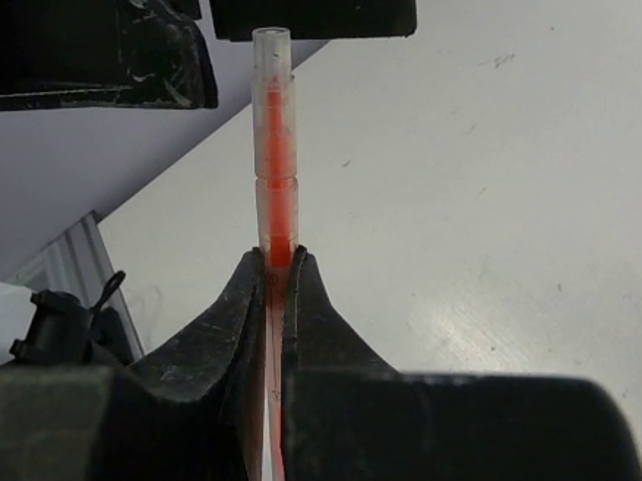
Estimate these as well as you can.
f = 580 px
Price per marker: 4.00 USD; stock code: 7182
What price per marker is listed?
The listed price is 4.00 USD per marker.

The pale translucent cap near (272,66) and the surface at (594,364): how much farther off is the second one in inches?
The surface at (594,364) is 12.9 in farther back.

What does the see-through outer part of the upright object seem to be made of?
Translucent plastic

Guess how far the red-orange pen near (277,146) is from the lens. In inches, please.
5.0 in.

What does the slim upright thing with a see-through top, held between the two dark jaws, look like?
A pen or marker

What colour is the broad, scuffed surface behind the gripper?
Off-white

